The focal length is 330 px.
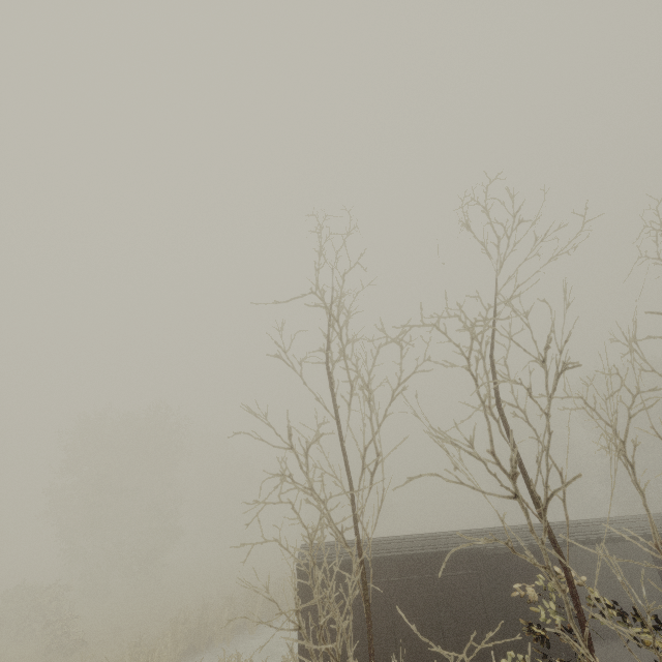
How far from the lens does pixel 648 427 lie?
33219mm

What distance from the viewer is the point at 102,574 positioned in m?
30.3

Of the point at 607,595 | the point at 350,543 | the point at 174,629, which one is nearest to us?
the point at 350,543

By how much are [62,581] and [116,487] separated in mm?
18334

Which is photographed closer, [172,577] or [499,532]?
[499,532]

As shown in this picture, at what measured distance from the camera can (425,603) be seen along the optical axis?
9.42 metres

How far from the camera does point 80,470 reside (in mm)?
32219

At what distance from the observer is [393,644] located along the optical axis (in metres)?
9.02

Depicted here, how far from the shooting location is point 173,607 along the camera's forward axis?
988 inches

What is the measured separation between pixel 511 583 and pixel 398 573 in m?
3.27

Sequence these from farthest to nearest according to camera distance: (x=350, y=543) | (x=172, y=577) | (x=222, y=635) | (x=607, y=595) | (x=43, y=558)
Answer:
(x=43, y=558)
(x=172, y=577)
(x=222, y=635)
(x=607, y=595)
(x=350, y=543)

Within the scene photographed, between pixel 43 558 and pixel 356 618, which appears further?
pixel 43 558

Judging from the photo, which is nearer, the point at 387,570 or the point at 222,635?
the point at 387,570

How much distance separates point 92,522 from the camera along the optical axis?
28.8 m
